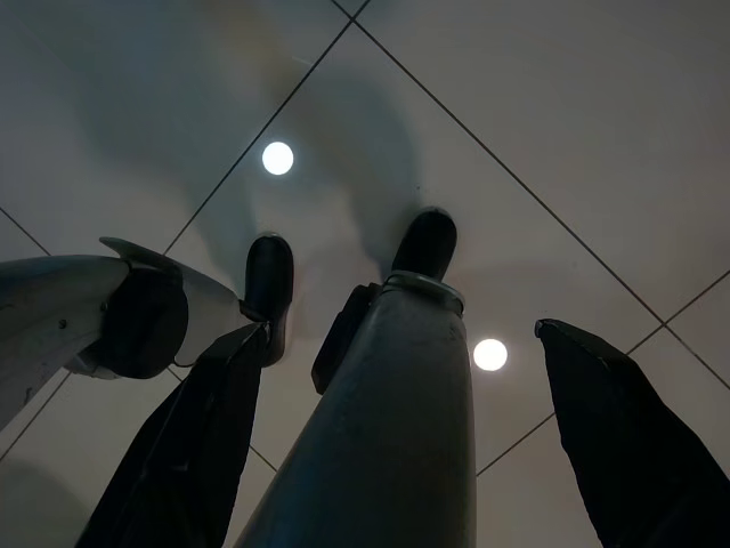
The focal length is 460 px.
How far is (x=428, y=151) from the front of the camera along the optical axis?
618mm

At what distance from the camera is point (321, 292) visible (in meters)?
0.682

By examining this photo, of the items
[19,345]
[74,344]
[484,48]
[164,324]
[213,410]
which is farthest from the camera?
[484,48]

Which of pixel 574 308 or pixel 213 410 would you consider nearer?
pixel 213 410

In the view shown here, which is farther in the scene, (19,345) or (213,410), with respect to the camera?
(19,345)

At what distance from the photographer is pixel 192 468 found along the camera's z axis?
0.070 meters

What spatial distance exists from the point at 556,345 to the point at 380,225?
548 millimetres

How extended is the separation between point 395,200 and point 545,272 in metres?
0.231

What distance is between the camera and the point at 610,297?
2.036 feet

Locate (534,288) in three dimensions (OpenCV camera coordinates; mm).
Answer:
(239, 25, 633)

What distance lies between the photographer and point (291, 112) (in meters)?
0.635

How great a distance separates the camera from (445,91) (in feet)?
1.969

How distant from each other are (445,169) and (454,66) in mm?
132

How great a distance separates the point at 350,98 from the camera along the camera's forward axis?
619 millimetres

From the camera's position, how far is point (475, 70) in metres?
0.589

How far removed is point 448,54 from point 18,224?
0.721 metres

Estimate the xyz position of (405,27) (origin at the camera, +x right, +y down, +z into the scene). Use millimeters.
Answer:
(56, -317, 591)

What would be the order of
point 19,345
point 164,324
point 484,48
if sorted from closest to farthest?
1. point 19,345
2. point 164,324
3. point 484,48

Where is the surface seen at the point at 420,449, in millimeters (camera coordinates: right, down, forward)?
(17, 53, 134)

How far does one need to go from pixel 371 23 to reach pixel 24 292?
0.525 metres

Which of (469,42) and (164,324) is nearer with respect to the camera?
(164,324)

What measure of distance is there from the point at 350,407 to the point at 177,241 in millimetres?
626

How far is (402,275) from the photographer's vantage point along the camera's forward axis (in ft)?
0.957
